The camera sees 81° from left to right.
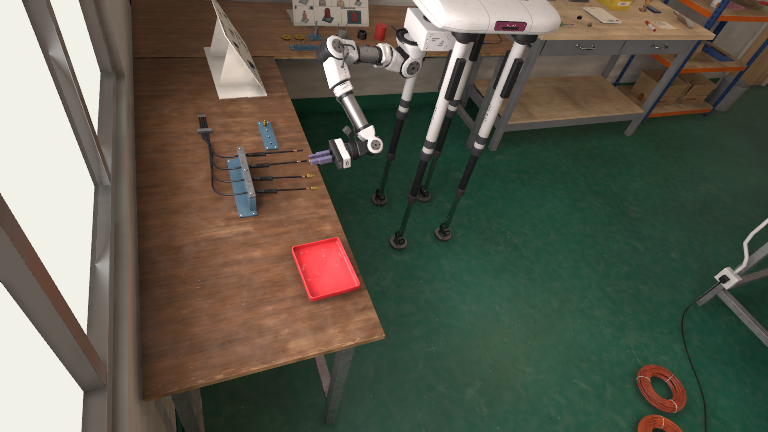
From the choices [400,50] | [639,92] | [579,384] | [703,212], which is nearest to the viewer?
[400,50]

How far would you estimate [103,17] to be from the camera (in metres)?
1.49

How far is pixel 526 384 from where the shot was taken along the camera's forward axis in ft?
6.64

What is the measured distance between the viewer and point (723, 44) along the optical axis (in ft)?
13.97

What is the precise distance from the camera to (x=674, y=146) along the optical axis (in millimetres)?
3743

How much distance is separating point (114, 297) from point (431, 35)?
1.32 metres

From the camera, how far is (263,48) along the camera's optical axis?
7.027ft

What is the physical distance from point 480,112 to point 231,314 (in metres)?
2.29

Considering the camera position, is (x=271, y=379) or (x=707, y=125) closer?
(x=271, y=379)

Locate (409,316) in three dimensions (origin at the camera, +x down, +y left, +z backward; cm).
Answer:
(48.4, -12.3, -215.8)

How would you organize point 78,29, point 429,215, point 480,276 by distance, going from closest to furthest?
point 78,29
point 480,276
point 429,215

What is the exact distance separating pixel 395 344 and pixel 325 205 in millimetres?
858

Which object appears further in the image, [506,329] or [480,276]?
[480,276]

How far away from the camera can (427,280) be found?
2.33 m

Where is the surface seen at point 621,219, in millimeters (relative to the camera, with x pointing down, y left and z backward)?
(23, -1566, -2955)

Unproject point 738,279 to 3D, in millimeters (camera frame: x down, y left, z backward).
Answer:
(327, -1824, -2306)

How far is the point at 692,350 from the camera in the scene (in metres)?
2.32

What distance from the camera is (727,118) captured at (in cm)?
429.5

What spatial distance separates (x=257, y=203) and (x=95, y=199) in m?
0.45

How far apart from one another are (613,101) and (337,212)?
2490 mm

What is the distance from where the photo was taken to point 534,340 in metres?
2.19

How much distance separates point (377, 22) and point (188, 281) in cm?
193.0

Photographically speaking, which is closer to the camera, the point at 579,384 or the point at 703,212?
the point at 579,384
